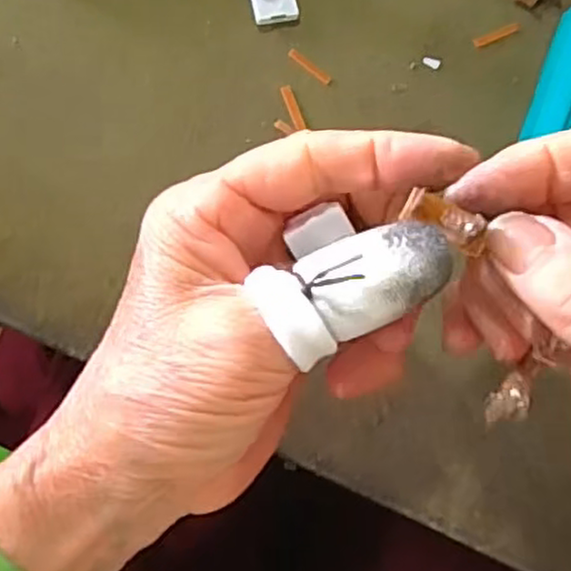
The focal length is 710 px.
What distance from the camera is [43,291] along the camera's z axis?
0.282m

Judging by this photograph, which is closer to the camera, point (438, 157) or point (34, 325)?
point (438, 157)

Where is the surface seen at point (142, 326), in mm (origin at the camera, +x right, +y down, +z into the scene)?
(-38, 11, 187)

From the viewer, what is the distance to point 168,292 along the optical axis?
7.37 inches

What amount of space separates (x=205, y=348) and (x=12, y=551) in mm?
87

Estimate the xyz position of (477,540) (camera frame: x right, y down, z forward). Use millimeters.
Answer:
(72, 97, 293)

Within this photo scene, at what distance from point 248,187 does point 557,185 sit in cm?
7.9

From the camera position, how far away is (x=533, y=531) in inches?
11.81

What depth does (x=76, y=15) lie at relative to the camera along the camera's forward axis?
0.297m

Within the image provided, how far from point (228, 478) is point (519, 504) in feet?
0.478

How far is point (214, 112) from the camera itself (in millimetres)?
301

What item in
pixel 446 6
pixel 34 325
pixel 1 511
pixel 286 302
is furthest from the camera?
pixel 446 6

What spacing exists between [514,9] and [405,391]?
7.02 inches

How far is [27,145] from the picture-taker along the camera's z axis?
289mm

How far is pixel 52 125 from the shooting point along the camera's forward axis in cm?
29.2

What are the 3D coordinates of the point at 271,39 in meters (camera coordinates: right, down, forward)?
(-0.006, -0.110, 0.307)

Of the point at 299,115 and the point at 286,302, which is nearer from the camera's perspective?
the point at 286,302

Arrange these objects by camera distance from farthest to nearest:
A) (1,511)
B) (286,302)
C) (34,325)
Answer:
1. (34,325)
2. (1,511)
3. (286,302)

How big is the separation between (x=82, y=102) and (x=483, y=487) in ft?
0.748

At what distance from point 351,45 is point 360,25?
11 mm

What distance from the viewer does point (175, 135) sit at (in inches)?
11.72

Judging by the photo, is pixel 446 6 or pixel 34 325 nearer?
pixel 34 325

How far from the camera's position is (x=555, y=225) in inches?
7.25
